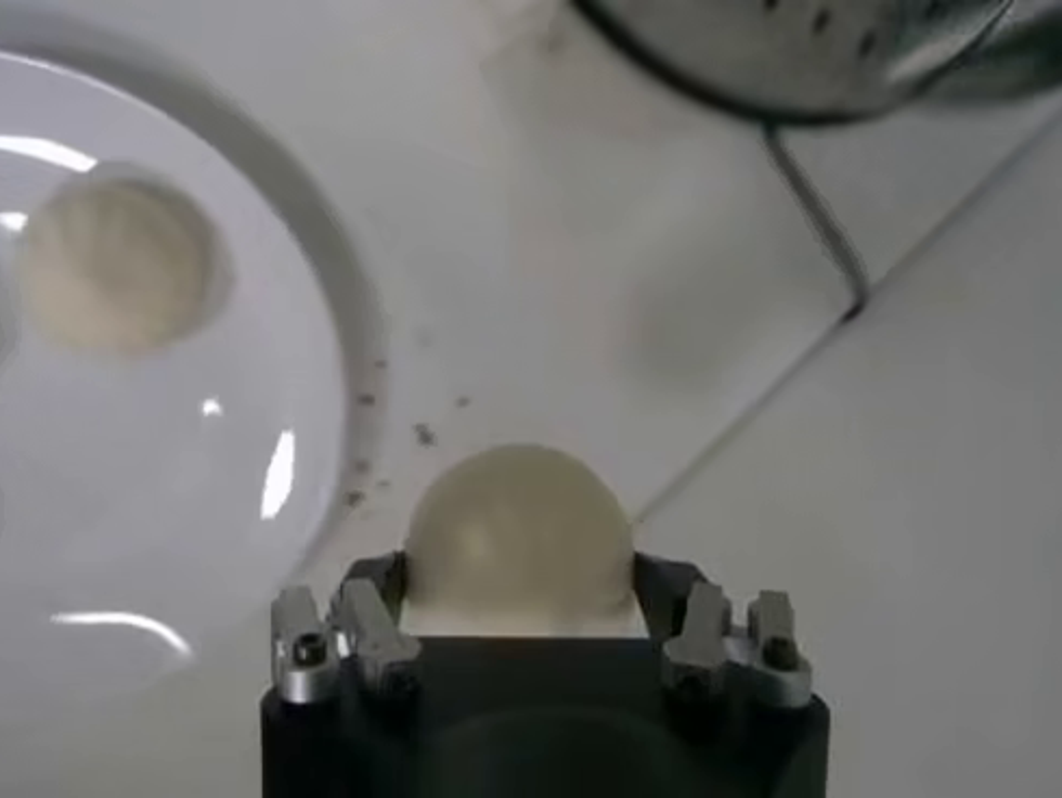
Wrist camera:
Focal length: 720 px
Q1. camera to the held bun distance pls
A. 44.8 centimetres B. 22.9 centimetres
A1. B.

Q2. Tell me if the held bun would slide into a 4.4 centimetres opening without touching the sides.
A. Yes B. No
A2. B.

